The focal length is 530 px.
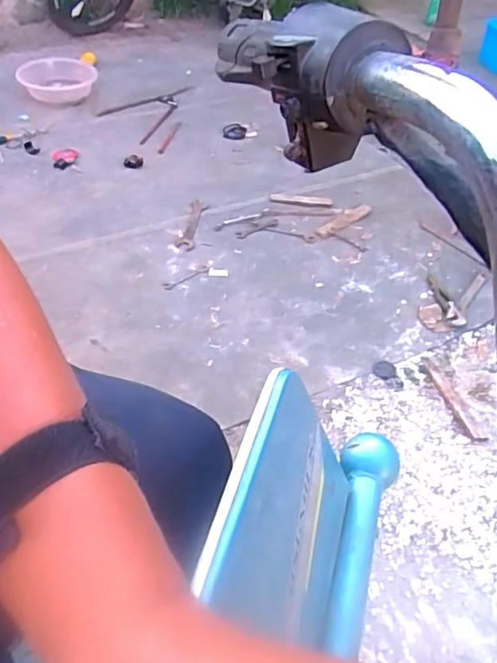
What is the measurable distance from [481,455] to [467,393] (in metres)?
0.184

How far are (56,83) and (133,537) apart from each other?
2532mm

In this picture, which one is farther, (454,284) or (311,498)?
(454,284)

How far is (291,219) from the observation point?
68.73 inches

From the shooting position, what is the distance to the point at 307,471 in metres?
0.369

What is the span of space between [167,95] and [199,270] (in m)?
1.195

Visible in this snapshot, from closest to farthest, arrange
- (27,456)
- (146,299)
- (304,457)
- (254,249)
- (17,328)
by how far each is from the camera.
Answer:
(27,456) < (17,328) < (304,457) < (146,299) < (254,249)

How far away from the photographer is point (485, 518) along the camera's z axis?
42.49 inches

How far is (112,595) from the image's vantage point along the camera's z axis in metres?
0.165

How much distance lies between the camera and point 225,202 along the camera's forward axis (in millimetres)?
1801

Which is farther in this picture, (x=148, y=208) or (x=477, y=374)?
(x=148, y=208)

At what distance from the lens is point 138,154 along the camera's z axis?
198.7cm

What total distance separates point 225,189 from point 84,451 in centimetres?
174.7

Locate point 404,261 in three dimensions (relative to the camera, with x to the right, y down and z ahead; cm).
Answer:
(47.0, -21.0, 160.6)

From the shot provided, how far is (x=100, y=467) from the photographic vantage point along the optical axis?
19.5cm

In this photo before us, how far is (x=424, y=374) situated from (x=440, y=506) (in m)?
0.351

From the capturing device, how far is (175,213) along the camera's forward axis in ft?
5.726

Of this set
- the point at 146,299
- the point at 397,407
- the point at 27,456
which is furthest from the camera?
the point at 146,299

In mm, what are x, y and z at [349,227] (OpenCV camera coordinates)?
(326, -336, 1720)

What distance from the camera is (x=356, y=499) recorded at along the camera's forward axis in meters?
0.497

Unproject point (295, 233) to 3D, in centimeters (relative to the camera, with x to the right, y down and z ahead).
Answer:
(14.9, -31.4, 170.0)

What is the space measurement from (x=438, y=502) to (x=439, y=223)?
3.138 feet

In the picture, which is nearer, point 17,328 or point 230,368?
point 17,328
